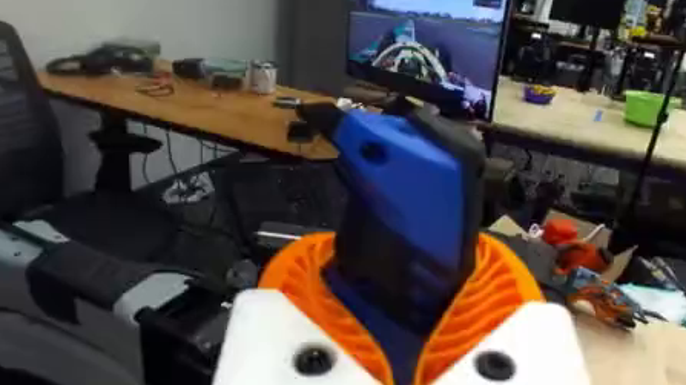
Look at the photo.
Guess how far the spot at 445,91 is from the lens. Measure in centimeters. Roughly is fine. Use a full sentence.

The estimated depth of the spot at 445,91 from the camera is 146 centimeters.

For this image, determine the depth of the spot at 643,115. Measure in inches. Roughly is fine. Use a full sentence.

In camera coordinates, the spot at 643,115 has a depth of 90 inches.

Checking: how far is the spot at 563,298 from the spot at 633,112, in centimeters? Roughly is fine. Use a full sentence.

A string stretched from the spot at 563,298 to the spot at 633,112 would measure 187 centimeters.

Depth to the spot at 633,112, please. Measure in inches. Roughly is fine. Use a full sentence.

The camera is separated from the spot at 633,112 by 91 inches.

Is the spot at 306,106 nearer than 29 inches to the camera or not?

no

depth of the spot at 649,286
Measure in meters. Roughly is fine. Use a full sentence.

The spot at 649,286 appears at a camera distance of 0.98 meters.

